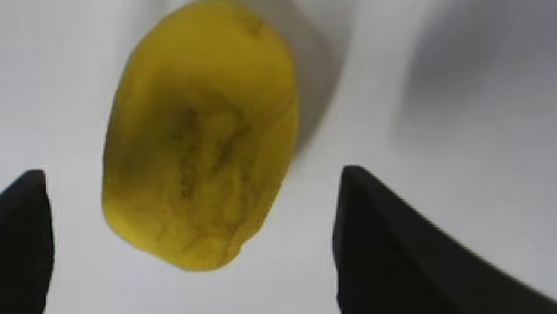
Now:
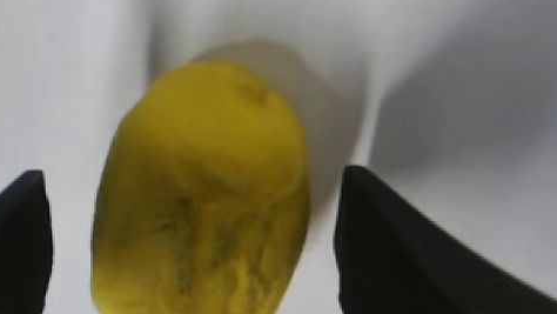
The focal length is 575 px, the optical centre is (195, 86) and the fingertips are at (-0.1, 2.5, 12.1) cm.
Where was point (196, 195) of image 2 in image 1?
[200, 109]
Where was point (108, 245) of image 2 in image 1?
[120, 156]
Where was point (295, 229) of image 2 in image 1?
[284, 142]
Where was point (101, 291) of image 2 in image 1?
[112, 200]
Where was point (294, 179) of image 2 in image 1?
[285, 97]
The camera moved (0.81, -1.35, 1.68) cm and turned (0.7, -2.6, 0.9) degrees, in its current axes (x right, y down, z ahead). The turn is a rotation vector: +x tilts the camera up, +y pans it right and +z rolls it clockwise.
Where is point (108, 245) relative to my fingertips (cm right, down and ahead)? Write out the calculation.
In image 1: (120, 156)
Lens distortion: small
Corrected for the turn = (120, 156) rotated by (-0.7, 2.6, -0.9) degrees = (147, 164)
Parallax in y = 164 - 245 = -81 px
Pixels from centre = 164 - 86 = 78 px
Depth = (focal length * move down - pixels from centre * move ahead) / parallax = (575 * (-1.35) - 78 * 1.68) / (-81) = (-776.25 - 131.04) / (-81) = -907.29 / (-81) = 11.2 cm
Right of the camera = (x - centre x) * depth / focal length = (108 - 195) * 11.2 / 575 = -1.7 cm
Down from the camera = (y - centre y) * depth / focal length = (245 - 86) * 11.2 / 575 = 3.1 cm
Offset = (right, down, depth) - fingertips = (-1.7, 3.1, 11.2) - (-0.1, 2.5, 12.1) = (-1.6, 0.6, -0.9) cm
Between the fingers? yes
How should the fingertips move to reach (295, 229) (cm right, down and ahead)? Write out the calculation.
In image 1: (284, 142)
Lens distortion: small
Corrected for the turn = (284, 142) rotated by (-0.7, 2.6, -0.9) degrees = (312, 148)
Parallax in y = 148 - 229 = -81 px
Pixels from centre = 148 - 86 = 62 px
Depth = (focal length * move down - pixels from centre * move ahead) / parallax = (575 * (-1.35) - 62 * 1.68) / (-81) = (-776.25 - 104.16) / (-81) = -880.41 / (-81) = 10.9 cm
Right of the camera = (x - centre x) * depth / focal length = (295 - 195) * 10.9 / 575 = 1.9 cm
Down from the camera = (y - centre y) * depth / focal length = (229 - 86) * 10.9 / 575 = 2.7 cm
Offset = (right, down, depth) - fingertips = (1.9, 2.7, 10.9) - (-0.1, 2.5, 12.1) = (2.0, 0.2, -1.2) cm
Between the fingers? yes
